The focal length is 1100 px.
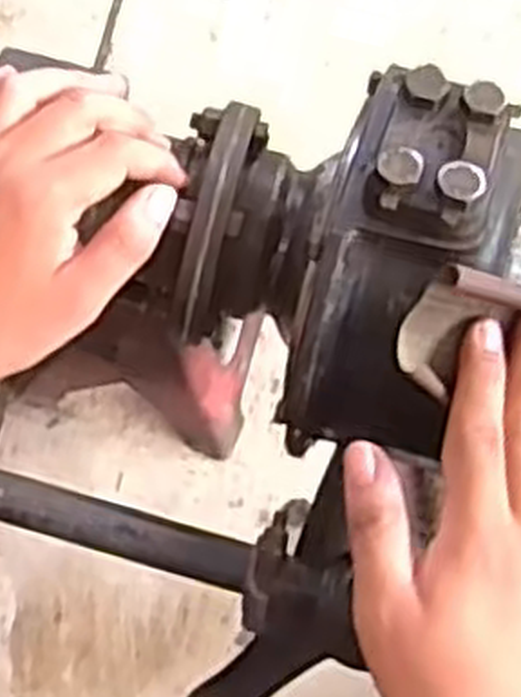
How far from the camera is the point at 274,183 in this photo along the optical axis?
52.7cm

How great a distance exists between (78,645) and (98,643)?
1.4 cm

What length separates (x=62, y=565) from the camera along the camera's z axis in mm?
818

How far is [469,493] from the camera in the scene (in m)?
0.45

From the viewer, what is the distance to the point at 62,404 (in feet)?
2.74

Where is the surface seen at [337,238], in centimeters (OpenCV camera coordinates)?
(3.2, -4.7, 46.8)

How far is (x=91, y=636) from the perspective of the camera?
0.81 metres

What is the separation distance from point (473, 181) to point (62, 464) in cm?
47.6

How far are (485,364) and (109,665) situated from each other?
0.45m

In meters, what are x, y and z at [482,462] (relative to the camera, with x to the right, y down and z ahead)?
(0.087, 0.044, 0.454)

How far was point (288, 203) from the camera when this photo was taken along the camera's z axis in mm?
525

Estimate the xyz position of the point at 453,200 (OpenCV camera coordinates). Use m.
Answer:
(0.077, -0.059, 0.442)

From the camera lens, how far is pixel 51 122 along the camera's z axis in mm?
481

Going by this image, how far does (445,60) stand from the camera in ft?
2.89

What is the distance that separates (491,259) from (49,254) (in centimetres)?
18.8

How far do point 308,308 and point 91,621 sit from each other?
415 mm

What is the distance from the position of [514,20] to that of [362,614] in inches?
23.64

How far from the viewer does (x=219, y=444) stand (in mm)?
824
